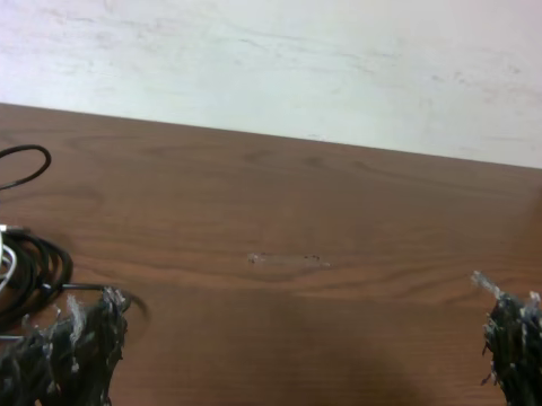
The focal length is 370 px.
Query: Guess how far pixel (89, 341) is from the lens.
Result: 9 cm or so.
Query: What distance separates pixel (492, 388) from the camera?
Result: It's 26 cm away.
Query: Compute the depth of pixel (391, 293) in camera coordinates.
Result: 34 cm.
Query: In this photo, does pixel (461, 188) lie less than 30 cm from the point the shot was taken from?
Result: No
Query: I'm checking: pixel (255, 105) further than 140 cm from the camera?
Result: No
